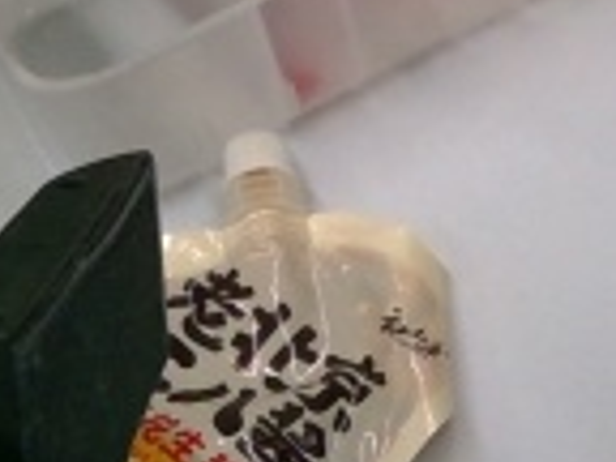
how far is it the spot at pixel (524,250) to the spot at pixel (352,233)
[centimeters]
Just about 4.2 cm.

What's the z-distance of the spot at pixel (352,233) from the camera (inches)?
The camera is 9.0 in from the spot at pixel (352,233).

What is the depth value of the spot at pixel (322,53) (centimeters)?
Maybe 25.4 cm.

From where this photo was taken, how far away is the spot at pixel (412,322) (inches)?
8.0 in or so.

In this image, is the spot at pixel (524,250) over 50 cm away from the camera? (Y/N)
N

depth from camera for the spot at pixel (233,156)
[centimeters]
The camera is 24.6 cm from the spot at pixel (233,156).

